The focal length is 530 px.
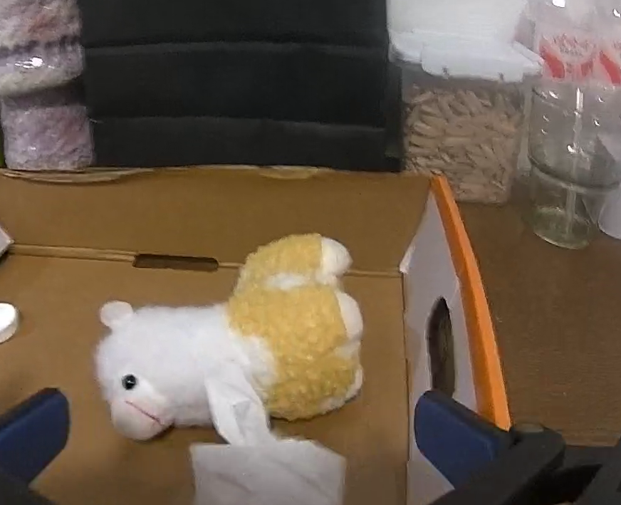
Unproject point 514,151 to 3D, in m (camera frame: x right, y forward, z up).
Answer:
(0.167, 0.405, 0.082)

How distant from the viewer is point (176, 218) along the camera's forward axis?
33.0 centimetres

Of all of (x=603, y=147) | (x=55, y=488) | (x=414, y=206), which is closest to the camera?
(x=55, y=488)

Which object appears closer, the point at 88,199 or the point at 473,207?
the point at 88,199

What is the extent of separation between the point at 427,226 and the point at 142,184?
17.6 cm

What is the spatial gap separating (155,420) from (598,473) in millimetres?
180

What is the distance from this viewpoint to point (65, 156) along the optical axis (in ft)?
1.554

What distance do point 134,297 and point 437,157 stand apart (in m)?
0.256

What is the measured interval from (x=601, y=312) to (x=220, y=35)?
1.118ft

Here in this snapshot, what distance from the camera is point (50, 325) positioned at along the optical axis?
290mm

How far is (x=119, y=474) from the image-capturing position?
0.684ft

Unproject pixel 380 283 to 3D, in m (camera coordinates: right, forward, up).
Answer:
(0.044, 0.330, -0.019)

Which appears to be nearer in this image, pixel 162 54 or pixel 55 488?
pixel 55 488

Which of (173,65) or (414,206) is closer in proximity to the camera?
(414,206)

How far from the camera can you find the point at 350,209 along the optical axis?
315mm

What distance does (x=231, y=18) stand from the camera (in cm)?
37.7

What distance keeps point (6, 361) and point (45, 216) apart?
11.9 cm

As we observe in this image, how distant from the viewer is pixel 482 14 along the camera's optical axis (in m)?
0.447

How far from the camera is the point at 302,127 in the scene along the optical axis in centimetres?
41.1

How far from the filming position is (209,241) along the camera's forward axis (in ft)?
1.105

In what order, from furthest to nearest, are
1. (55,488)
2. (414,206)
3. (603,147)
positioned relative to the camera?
1. (603,147)
2. (414,206)
3. (55,488)

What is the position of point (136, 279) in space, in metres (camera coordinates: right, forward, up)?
(-0.113, 0.332, -0.017)

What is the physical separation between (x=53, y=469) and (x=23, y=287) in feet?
0.518
